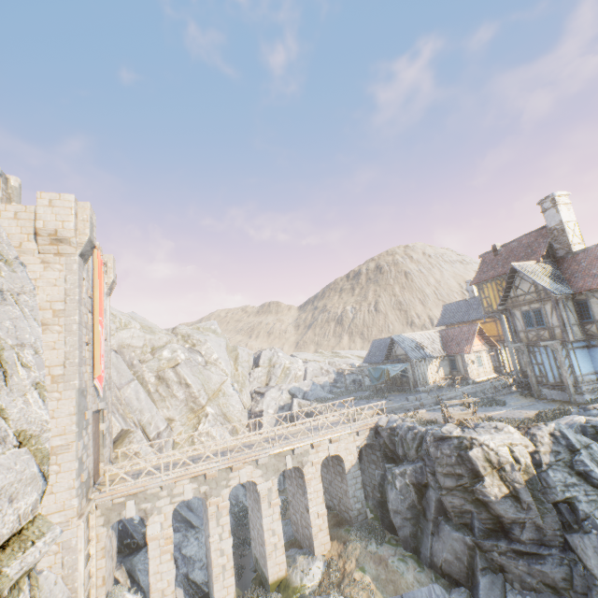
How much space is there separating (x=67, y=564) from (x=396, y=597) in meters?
15.0

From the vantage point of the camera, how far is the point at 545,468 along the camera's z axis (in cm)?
1353

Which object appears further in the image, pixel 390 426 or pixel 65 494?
pixel 390 426

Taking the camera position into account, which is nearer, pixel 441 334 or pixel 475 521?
pixel 475 521

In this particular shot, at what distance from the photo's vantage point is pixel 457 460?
15461 millimetres

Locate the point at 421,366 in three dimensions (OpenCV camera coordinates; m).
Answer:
(13.80, 7.61, 33.59)

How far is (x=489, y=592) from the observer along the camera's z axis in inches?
531

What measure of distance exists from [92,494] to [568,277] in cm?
3182

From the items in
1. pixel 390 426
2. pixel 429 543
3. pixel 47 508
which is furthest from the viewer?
pixel 390 426

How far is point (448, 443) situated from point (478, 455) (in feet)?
4.95

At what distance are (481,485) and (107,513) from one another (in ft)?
60.5

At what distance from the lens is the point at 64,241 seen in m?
14.6

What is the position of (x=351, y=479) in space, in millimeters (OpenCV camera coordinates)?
(3592, 12302, 20344)

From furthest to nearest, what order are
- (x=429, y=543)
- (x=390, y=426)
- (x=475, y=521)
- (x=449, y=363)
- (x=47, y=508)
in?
(x=449, y=363), (x=390, y=426), (x=429, y=543), (x=475, y=521), (x=47, y=508)

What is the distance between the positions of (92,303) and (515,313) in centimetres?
2947

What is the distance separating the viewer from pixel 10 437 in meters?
6.73

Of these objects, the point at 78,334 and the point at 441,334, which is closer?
the point at 78,334

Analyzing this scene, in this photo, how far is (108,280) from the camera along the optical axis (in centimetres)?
2180

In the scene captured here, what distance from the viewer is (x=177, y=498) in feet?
53.3

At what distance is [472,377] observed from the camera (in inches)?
1297

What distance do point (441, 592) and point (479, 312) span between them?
1196 inches

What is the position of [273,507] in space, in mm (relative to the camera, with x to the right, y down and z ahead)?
(-1547, 12572, 18000)

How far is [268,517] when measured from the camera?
17734mm
